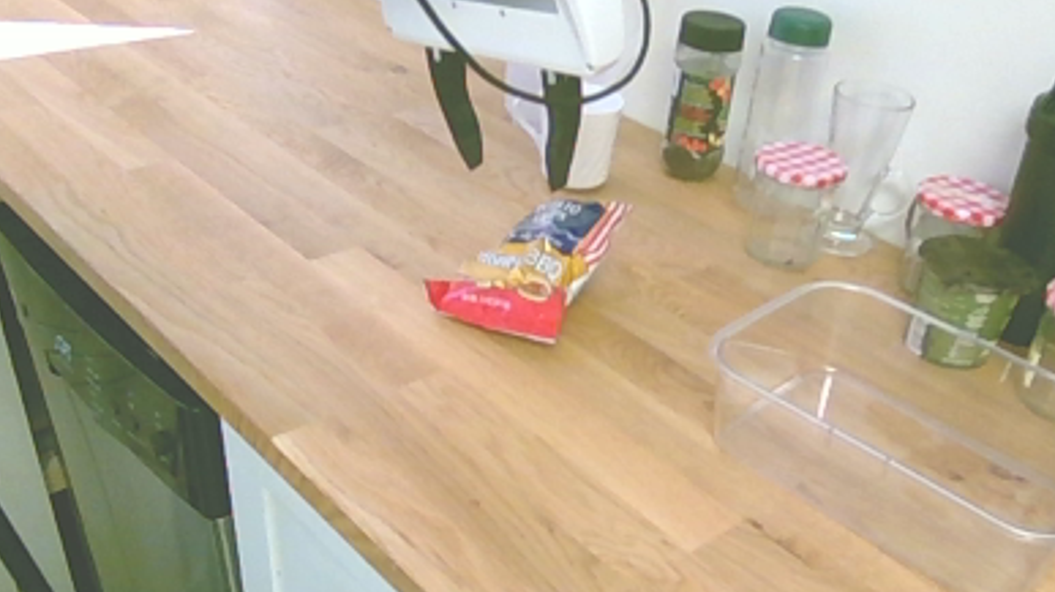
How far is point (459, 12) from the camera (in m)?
0.743
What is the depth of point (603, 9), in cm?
68.8
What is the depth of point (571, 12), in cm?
67.8
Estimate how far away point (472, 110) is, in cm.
82.1
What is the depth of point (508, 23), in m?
0.721
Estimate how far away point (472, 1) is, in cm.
73.0
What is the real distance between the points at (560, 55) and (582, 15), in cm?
3.9
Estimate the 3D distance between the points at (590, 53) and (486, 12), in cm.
9.0
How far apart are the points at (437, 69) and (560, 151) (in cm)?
11.8
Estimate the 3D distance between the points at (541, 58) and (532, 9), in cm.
3.2
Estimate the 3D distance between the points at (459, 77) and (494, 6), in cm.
8.6
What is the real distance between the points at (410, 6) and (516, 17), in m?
0.102
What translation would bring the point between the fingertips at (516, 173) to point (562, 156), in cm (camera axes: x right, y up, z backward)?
3.7, 0.1, 4.4
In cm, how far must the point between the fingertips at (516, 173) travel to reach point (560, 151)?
6.1
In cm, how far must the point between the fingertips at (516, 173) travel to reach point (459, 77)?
8.2
